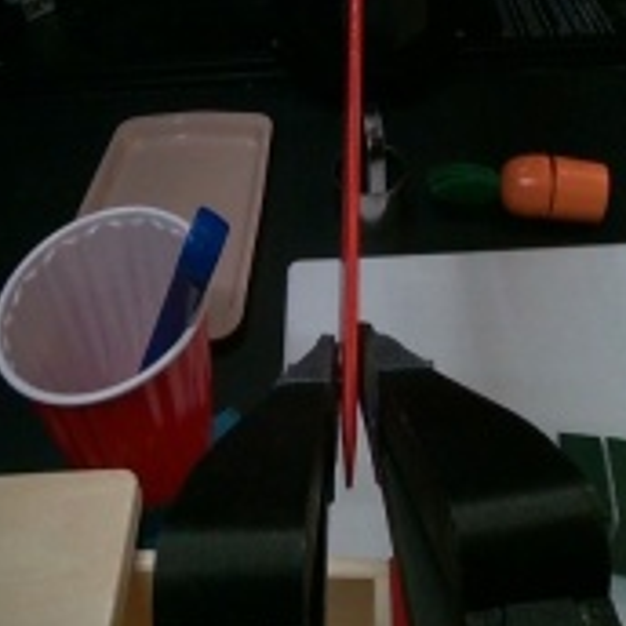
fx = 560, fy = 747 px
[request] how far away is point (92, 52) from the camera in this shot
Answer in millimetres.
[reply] 592 mm
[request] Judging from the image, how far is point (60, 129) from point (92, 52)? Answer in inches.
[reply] 3.7 in
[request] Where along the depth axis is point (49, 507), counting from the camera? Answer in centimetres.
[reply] 17.3 cm
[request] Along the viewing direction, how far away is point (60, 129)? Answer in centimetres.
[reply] 53.6 cm
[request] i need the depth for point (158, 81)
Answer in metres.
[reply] 0.556 m
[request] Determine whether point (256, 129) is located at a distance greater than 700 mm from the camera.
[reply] no
